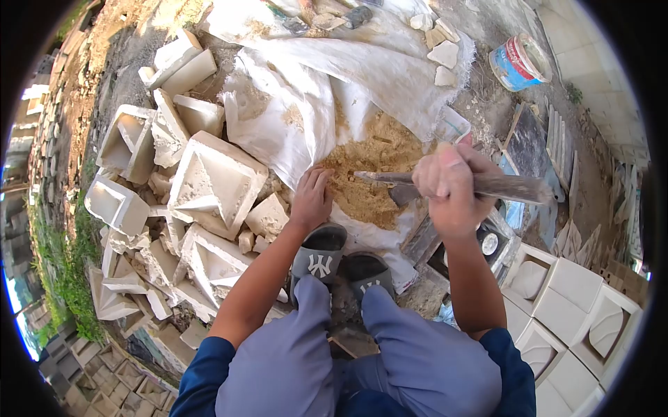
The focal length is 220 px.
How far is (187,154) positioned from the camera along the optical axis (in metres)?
0.36

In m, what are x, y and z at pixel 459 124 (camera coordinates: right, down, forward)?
(0.382, -0.269, 0.502)

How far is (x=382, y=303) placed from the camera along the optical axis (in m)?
0.41

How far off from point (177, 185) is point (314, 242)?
1.153 feet

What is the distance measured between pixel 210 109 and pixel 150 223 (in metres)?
0.43

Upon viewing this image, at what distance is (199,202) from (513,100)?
3.483 feet

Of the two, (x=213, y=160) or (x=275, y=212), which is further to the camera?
(x=275, y=212)

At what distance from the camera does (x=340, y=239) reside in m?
0.53

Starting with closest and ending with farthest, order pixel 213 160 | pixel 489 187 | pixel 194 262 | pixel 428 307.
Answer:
1. pixel 489 187
2. pixel 213 160
3. pixel 194 262
4. pixel 428 307

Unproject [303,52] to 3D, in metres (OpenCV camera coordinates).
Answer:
(-0.066, -0.413, 0.425)

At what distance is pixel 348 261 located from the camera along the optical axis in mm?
546

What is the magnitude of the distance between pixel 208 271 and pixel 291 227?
0.812 feet

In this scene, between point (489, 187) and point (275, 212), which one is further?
point (275, 212)

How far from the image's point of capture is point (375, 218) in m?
0.54

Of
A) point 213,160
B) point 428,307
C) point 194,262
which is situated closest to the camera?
point 213,160

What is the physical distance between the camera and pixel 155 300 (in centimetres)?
45.1

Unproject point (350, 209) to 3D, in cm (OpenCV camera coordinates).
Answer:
(5.2, -1.7, 52.7)

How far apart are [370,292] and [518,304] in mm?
584

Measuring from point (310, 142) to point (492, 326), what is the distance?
0.52 metres

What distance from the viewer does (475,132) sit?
0.51 m

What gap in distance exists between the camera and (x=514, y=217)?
0.54 m

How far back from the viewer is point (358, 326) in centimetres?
58.8
